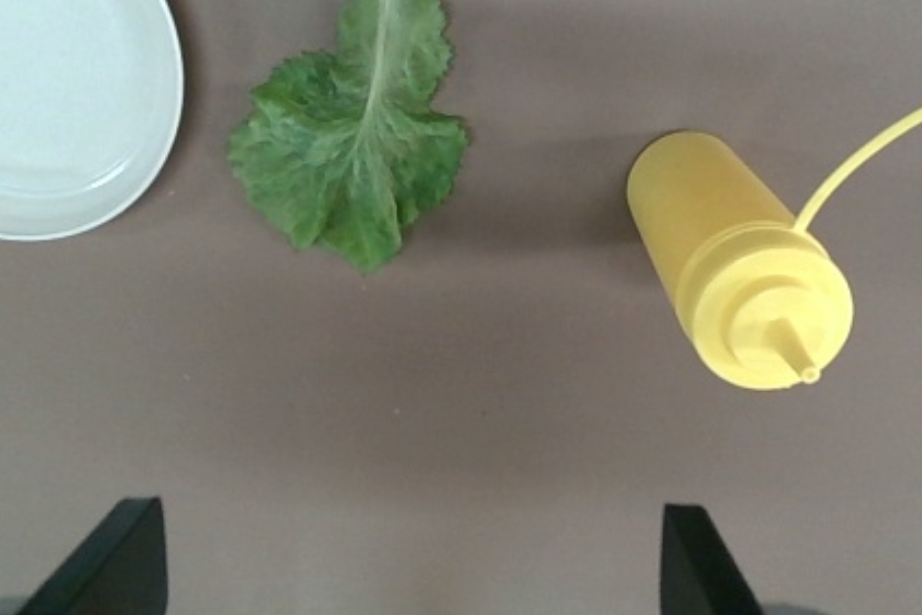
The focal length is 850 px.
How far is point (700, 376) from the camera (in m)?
0.52
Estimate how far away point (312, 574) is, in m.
0.58
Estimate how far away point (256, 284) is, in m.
0.50
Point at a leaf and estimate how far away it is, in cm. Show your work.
Position in the image: (345, 153)
Edge pixels: (274, 224), (448, 43)
Size in pixels = sqrt((448 - 274)**2 + (224 - 43)**2) = 251 px
Physical size ~ 14.1 cm
Distance = focal length * physical size / size in pixels = 850 * 14.1 / 251 = 47.7 cm
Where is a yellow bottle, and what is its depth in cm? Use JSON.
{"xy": [761, 299], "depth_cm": 31.1}
